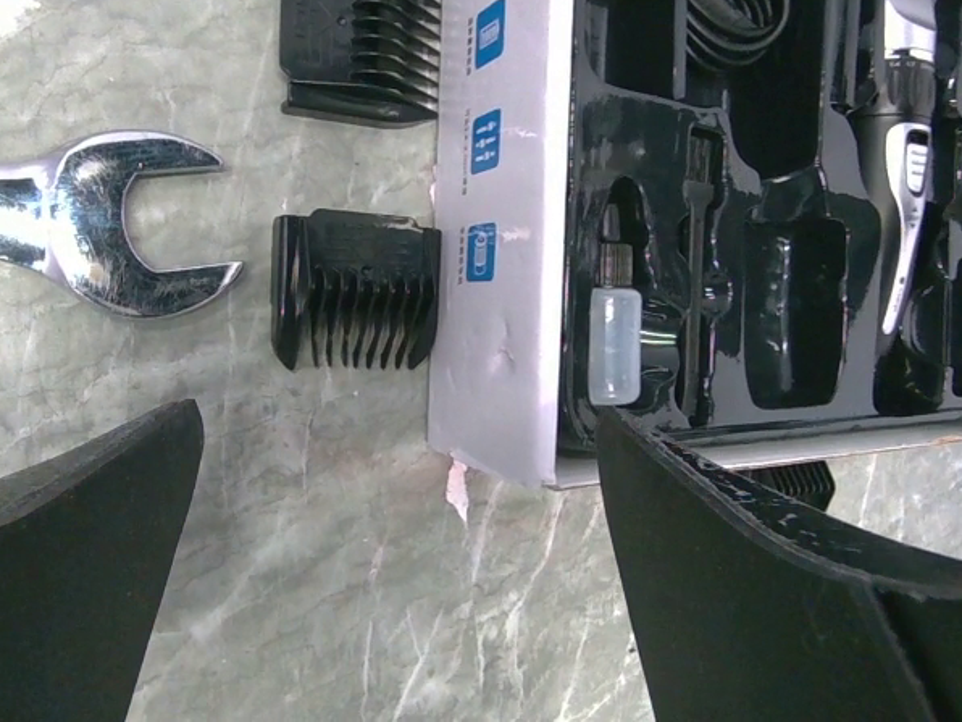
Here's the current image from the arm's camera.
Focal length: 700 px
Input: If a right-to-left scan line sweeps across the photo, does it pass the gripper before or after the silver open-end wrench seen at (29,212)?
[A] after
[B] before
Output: B
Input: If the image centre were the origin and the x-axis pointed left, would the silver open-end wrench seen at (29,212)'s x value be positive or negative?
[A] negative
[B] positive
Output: B
